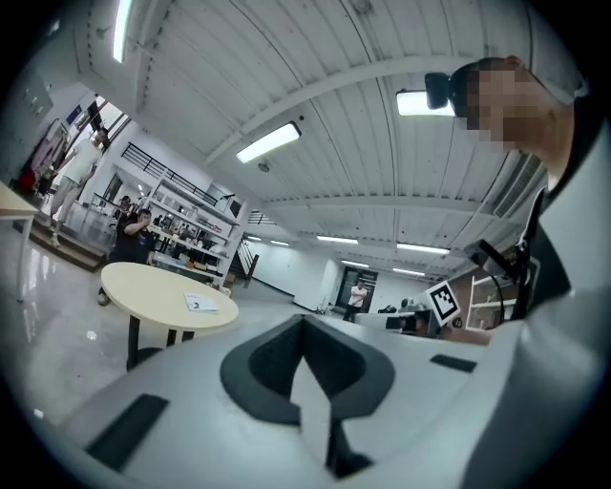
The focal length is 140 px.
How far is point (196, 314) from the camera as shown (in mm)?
635

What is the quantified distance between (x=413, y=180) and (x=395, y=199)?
480mm

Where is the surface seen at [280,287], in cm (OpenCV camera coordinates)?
(-97.6, 183.1, 604.6)

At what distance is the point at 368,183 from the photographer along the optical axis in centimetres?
215.4

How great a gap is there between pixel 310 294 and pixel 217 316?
506.8cm

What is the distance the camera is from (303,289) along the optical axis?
5655mm

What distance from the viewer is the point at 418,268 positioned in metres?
4.588

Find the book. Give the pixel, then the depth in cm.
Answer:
(201, 305), 75.9 cm

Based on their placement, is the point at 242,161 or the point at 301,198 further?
the point at 301,198

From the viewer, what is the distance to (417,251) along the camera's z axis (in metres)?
3.695

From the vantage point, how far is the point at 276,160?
2.320m

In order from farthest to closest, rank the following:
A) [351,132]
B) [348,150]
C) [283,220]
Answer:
[283,220], [348,150], [351,132]

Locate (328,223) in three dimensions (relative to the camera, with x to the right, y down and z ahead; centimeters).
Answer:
(74.7, -62.3, 405.7)

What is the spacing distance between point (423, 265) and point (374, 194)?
4238 millimetres

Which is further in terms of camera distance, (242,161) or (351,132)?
(242,161)

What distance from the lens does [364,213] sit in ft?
9.836

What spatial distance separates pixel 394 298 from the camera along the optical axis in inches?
202.01

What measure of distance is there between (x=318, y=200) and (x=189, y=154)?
9.837 feet
